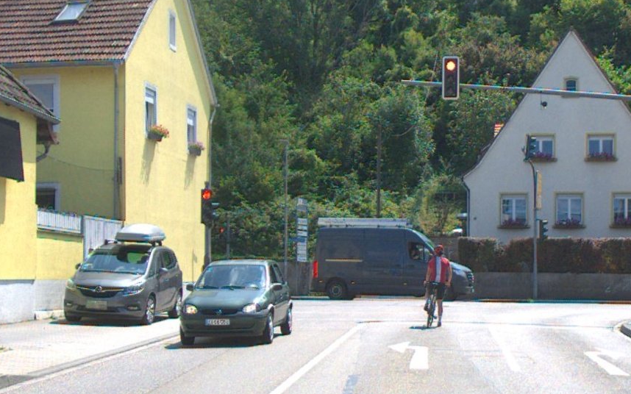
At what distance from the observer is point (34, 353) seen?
18.1m

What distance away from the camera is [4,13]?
1352 inches

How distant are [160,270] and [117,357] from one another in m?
7.52

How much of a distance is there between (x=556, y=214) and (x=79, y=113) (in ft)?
97.5

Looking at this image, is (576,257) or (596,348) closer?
(596,348)

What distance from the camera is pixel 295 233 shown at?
5525cm

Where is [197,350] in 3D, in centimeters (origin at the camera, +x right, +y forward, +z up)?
(-194, 1949, -240)

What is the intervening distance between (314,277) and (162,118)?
1177 centimetres

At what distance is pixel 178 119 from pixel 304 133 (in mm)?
43557

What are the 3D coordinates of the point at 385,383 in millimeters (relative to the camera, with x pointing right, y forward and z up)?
(844, 14178, -2139)

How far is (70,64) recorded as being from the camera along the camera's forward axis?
101ft

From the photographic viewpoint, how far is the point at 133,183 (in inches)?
1239

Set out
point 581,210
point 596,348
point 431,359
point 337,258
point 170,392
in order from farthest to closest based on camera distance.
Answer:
point 581,210 → point 337,258 → point 596,348 → point 431,359 → point 170,392

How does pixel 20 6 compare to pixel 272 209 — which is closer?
pixel 20 6

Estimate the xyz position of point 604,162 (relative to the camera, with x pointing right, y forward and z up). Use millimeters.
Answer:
(13389, 54786, 1527)

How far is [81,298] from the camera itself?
2474 centimetres

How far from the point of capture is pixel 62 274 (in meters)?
26.7

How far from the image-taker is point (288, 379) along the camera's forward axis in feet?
47.4

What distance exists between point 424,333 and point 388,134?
52376mm

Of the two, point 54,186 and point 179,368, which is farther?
point 54,186

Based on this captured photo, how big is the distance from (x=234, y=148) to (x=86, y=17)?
26.5 metres

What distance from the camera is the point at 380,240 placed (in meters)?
43.5

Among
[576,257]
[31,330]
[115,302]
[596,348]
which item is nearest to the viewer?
[596,348]
